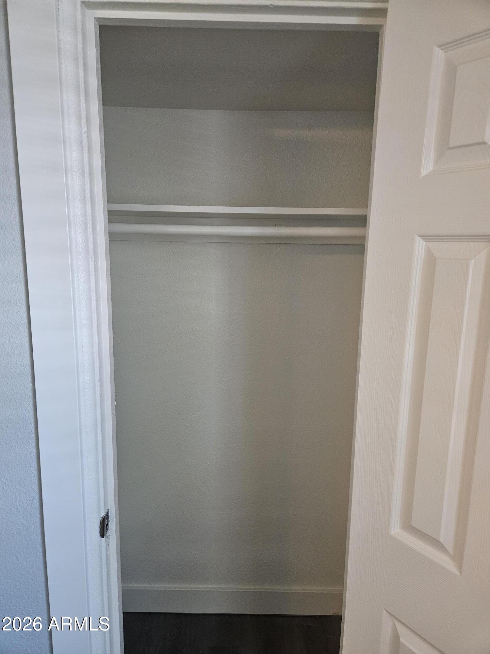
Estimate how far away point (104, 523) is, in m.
1.046
